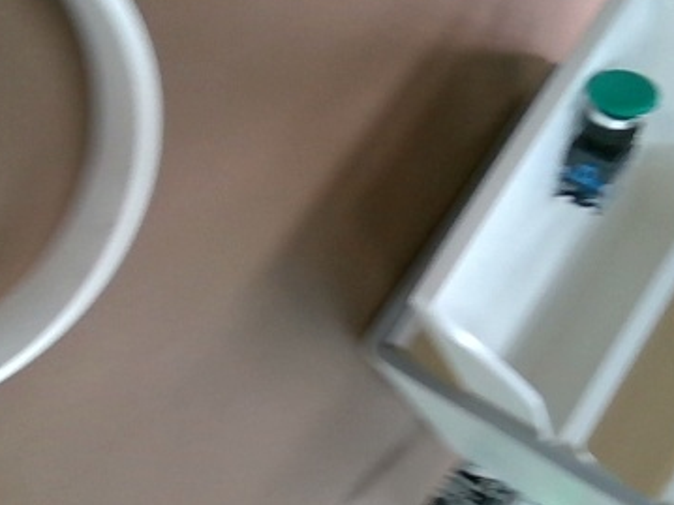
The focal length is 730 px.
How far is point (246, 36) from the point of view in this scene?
0.293 metres

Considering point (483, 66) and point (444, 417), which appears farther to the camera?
point (444, 417)

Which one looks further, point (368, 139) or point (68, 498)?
point (368, 139)

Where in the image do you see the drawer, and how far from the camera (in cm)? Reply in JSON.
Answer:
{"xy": [502, 273], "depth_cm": 47.5}

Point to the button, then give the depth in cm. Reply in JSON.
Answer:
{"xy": [605, 132], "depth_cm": 42.5}

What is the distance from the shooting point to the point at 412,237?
1.728ft

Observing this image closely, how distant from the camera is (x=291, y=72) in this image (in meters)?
0.327

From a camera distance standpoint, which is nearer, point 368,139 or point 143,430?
point 143,430

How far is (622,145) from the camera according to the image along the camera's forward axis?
431mm

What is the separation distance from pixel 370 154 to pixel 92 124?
0.204m

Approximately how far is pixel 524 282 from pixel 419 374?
0.312 ft

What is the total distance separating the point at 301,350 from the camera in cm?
46.2

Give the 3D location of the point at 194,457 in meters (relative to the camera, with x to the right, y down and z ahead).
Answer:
(-0.083, 0.119, 0.412)

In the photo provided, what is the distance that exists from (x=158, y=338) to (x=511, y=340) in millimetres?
272

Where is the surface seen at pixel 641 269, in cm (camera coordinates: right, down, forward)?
(20.8, 1.2, 51.7)

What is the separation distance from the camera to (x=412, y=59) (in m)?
0.409

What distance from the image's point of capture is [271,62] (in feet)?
1.028

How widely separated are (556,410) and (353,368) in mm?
148

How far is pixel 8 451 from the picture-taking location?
0.938 ft
